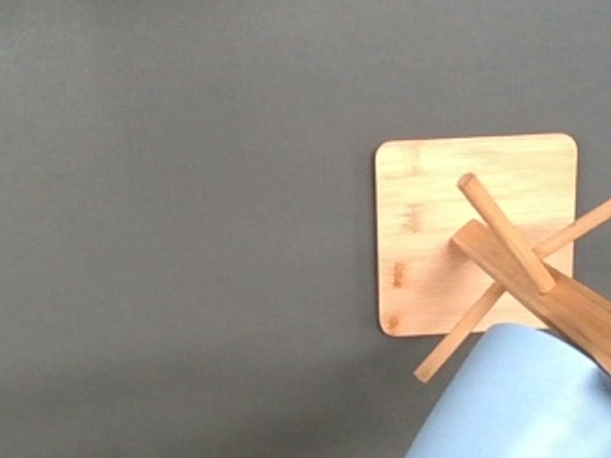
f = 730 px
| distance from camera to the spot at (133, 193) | 59.1 cm. |
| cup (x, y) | (511, 453) |
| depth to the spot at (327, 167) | 59.1 cm. |
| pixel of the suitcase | Can't see any suitcase. |
